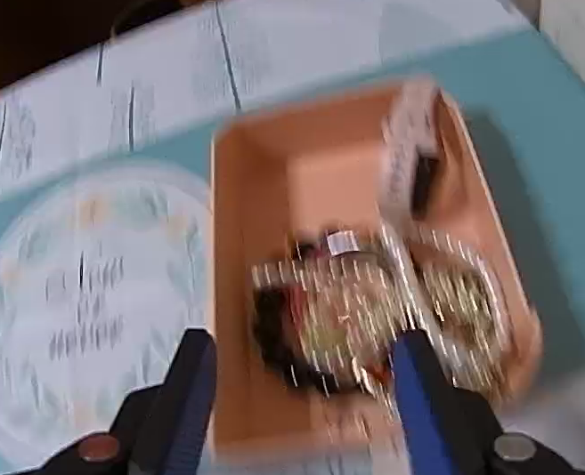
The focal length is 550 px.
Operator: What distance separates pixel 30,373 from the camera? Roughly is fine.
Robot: It's roughly 29 cm from the lens.
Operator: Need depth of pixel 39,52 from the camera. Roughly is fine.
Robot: Depth: 124 cm.
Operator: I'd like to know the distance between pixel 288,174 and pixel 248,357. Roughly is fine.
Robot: About 11 cm apart.
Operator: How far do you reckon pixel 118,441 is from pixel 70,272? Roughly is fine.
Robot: They're about 27 cm apart.
